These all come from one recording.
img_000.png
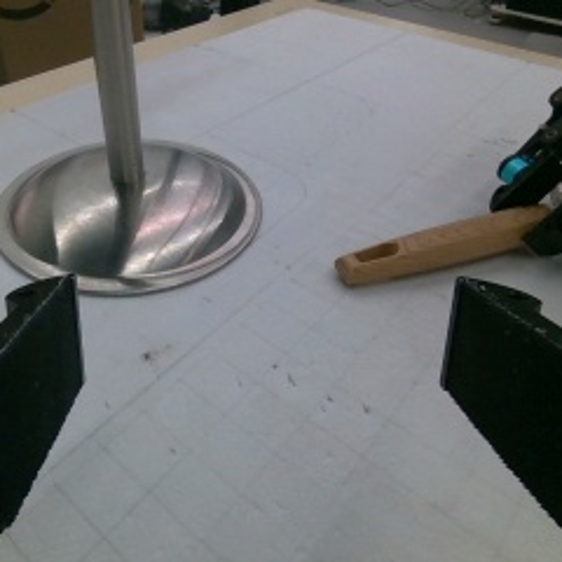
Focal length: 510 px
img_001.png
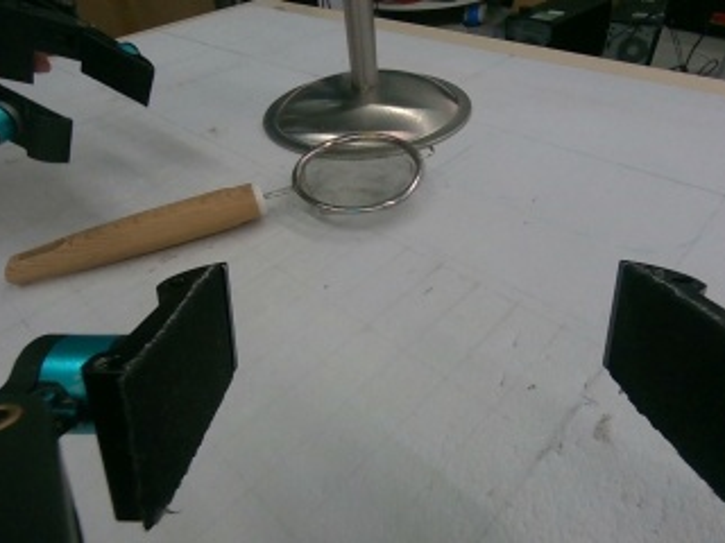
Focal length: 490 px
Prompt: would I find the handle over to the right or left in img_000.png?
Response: right

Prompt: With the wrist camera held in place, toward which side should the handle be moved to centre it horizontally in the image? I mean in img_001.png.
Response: right

